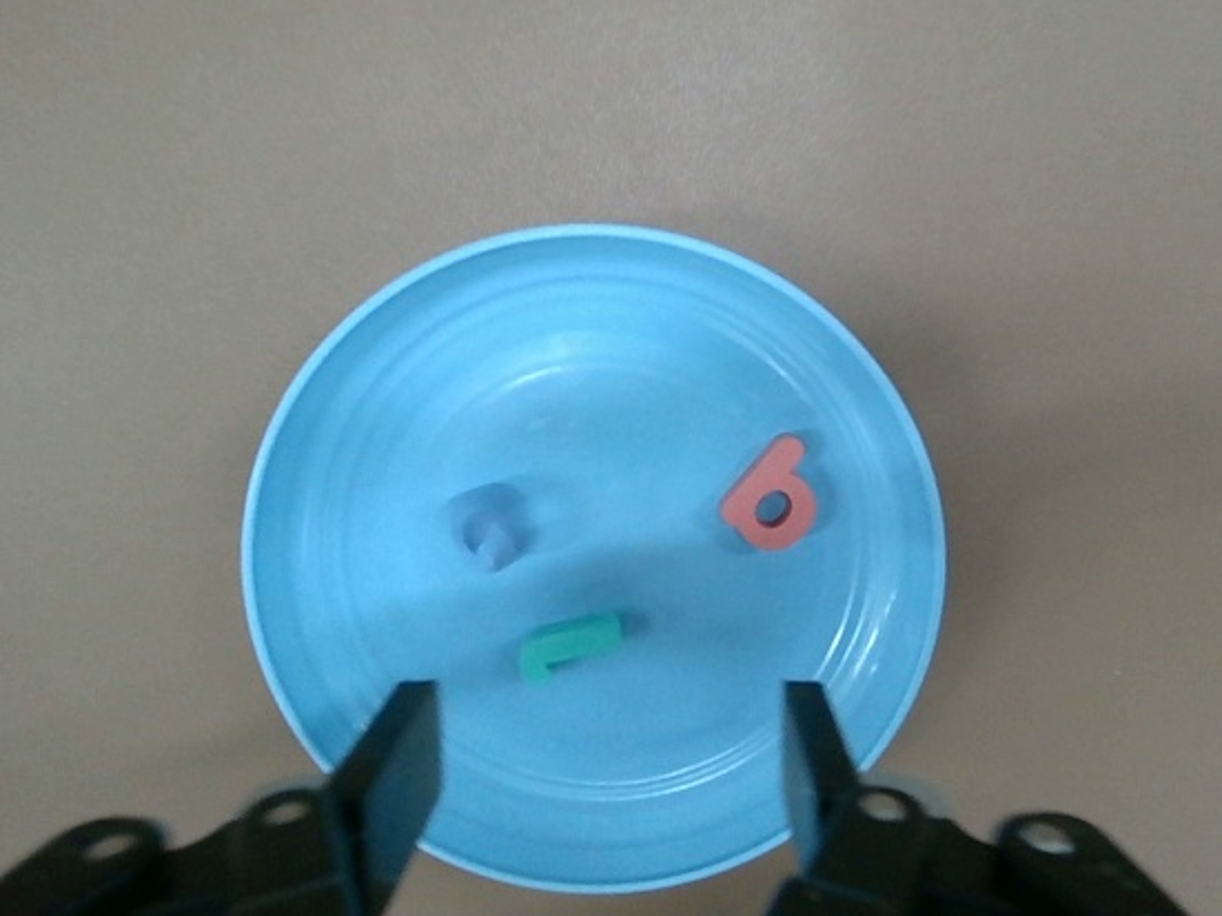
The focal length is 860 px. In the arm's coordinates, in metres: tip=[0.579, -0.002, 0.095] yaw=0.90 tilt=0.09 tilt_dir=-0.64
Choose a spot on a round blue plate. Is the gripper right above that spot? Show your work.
Round blue plate: pixel (615, 307)
Where the gripper would land: (628, 539)
Gap right in the picture ≈ -0.001 m
Gap up in the picture ≈ 0.071 m
Picture right, in the arm's axes = (cos(yaw), sin(yaw)) = (cos(0.90), sin(0.90)) = (0.622, 0.783)
Picture up, in the arm's axes = (-sin(yaw), cos(yaw)) = (-0.783, 0.622)
Move = gap right × picture right + gap up × picture up = -0.001 × (0.622, 0.783) + 0.071 × (-0.783, 0.622) = (-0.056, 0.043) m
Target = tip + move = (0.579, -0.002) + (-0.056, 0.043) = (0.523, 0.041) m
Length of the move = √((-0.056)² + 0.043²) = 0.071 m
Lined up (within 0.02 m)? 0.071 ≥ 0.02, so no
